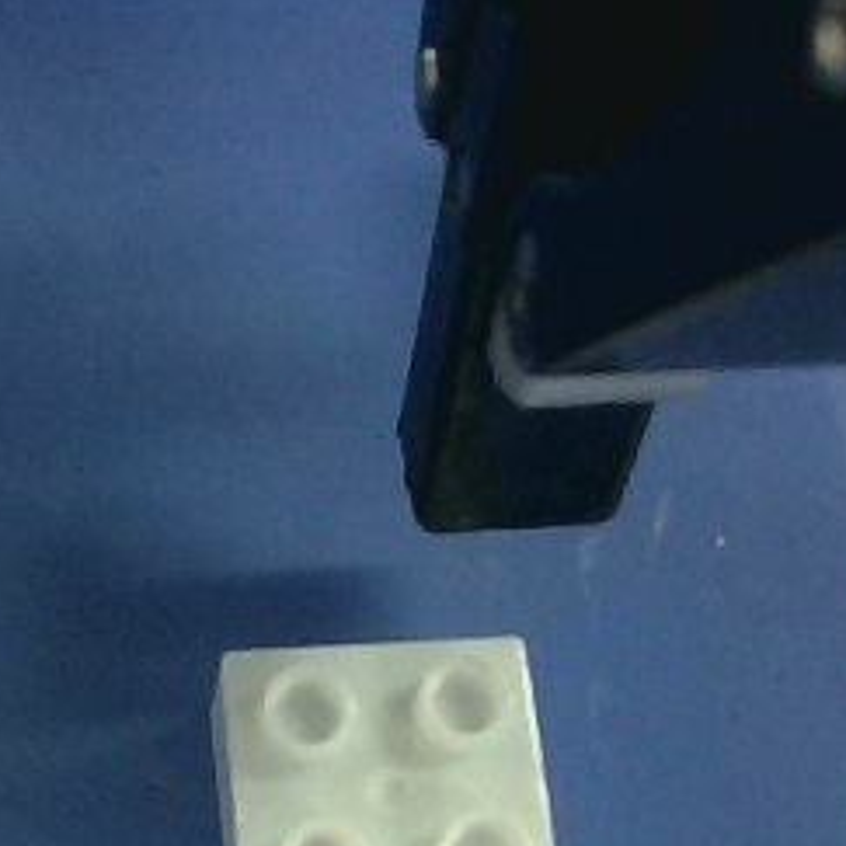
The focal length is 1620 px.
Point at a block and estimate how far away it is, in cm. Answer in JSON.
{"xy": [381, 781], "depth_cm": 16.2}
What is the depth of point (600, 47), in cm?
10.7
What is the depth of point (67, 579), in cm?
18.9
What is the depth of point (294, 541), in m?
0.19
